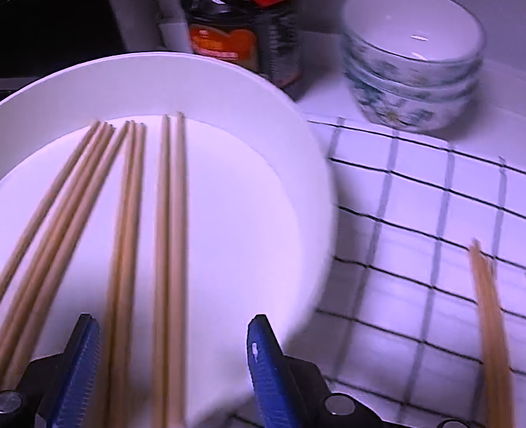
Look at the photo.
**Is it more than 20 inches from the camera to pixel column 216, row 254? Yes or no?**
no

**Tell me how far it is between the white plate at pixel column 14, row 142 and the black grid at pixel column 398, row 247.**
The real-world distance between the white plate at pixel column 14, row 142 and the black grid at pixel column 398, row 247 is approximately 12.2 inches.

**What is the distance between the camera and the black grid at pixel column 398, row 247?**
In camera coordinates, the black grid at pixel column 398, row 247 has a depth of 10.5 inches.

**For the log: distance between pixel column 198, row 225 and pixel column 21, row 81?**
Measured in 3D, the distance from pixel column 198, row 225 to pixel column 21, row 81 is 14.0 inches.

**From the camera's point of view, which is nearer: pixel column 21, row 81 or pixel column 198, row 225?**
Of pixel column 21, row 81 and pixel column 198, row 225, the lower depth value goes to pixel column 198, row 225.

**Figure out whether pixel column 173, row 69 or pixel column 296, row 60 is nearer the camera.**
Pixel column 296, row 60 and pixel column 173, row 69 differ in depth, and the closer of them is pixel column 173, row 69.

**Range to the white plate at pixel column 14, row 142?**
From the lens, the white plate at pixel column 14, row 142 is about 11.3 inches away.

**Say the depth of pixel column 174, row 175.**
Along the camera's viewing axis, pixel column 174, row 175 is 10.9 inches out.

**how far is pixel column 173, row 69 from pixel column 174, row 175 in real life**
The distance separating pixel column 174, row 175 and pixel column 173, row 69 is roughly 3.2 inches.

